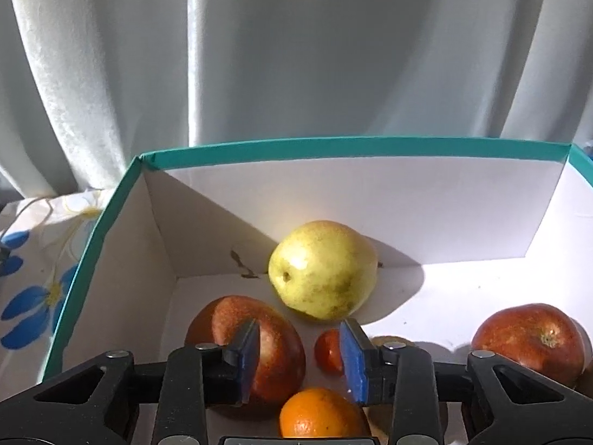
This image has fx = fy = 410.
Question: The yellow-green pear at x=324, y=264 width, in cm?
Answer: It measures about 6.4 centimetres.

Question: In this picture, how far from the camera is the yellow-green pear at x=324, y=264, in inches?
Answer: It's about 8.9 inches away.

